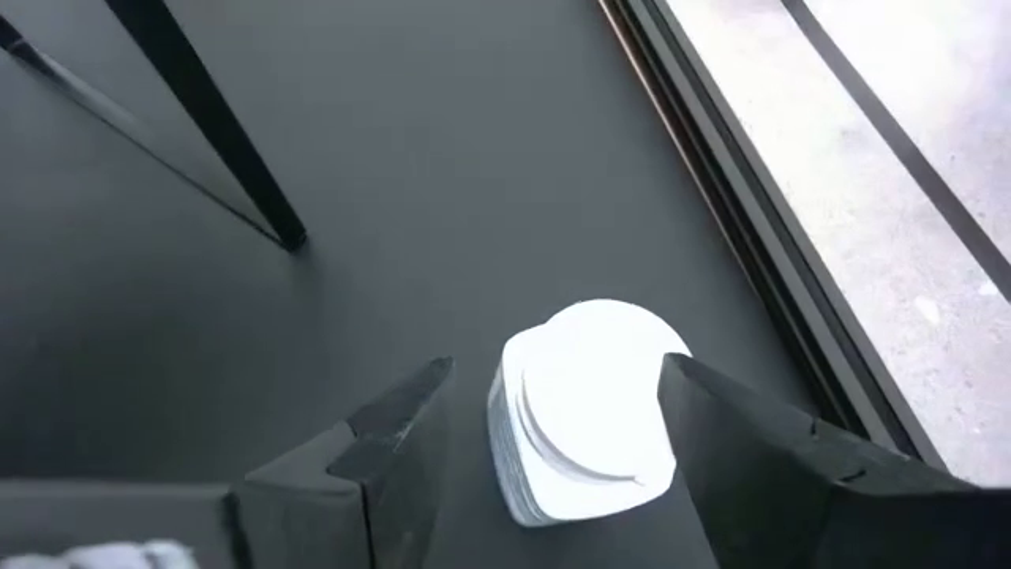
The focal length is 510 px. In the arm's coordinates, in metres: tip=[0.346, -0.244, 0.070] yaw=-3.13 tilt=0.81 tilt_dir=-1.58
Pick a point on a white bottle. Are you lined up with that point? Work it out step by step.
White bottle: pixel (593, 414)
Where the gripper would land if lowered straight down: (556, 372)
Error right in the picture ≈ 0.007 m
Error up in the picture ≈ -0.009 m
Picture right, in the arm's axes = (cos(yaw), sin(yaw)) = (cos(-3.13), sin(-3.13)) = (-1.000, -0.012)
Picture up, in the arm's axes = (-sin(yaw), cos(yaw)) = (0.012, -1.000)
Move = error right × picture right + error up × picture up = 0.007 × (-1.000, -0.012) + (-0.009) × (0.012, -1.000) = (-0.007, 0.009) m
Target = tip + move = (0.346, -0.244) + (-0.007, 0.009) = (0.339, -0.235) m
Distance to move = √((-0.007)² + 0.009²) = 0.011 m
Lined up (within 0.02 m)? 0.011 < 0.02, so yes
